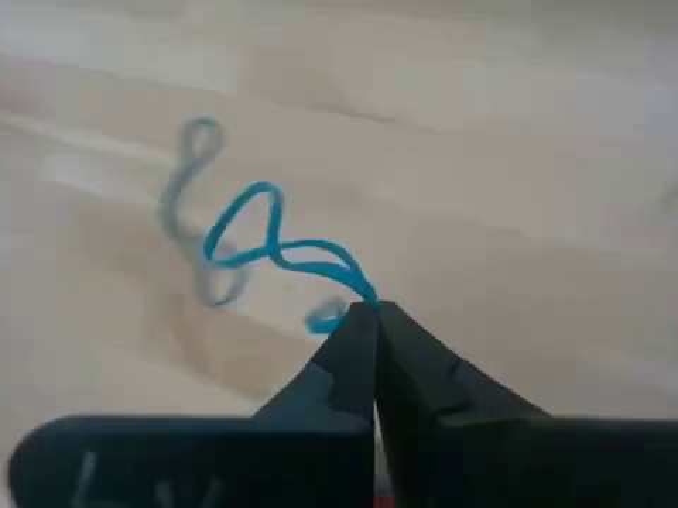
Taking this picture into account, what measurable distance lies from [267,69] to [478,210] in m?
0.17

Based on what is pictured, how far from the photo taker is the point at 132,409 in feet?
1.01

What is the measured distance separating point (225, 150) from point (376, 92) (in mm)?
107

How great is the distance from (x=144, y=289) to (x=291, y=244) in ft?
0.37

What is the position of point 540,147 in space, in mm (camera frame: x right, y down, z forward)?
(110, -58, 252)

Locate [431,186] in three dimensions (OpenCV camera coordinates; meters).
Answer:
(0.053, -0.039, 0.267)

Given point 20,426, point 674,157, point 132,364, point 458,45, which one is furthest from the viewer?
point 20,426

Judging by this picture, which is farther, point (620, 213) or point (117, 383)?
point (117, 383)

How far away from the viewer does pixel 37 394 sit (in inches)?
13.10

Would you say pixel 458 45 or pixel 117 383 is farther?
pixel 117 383

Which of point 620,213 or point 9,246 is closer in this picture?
point 620,213

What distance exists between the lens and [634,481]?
0.117 feet

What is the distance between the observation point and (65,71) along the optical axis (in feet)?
1.17

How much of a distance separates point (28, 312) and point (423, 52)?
0.34 meters

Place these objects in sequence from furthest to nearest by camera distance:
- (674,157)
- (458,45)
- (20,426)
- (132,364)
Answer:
(20,426) > (132,364) > (458,45) > (674,157)

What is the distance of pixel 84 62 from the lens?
13.86 inches

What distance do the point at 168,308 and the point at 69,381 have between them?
0.323ft

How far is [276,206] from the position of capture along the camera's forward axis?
294mm

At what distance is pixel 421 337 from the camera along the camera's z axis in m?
0.09

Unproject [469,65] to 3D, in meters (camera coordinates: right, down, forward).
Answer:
(0.076, -0.110, 0.268)

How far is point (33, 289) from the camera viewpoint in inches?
13.52

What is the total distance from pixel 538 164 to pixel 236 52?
0.21m

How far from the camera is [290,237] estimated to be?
0.948ft
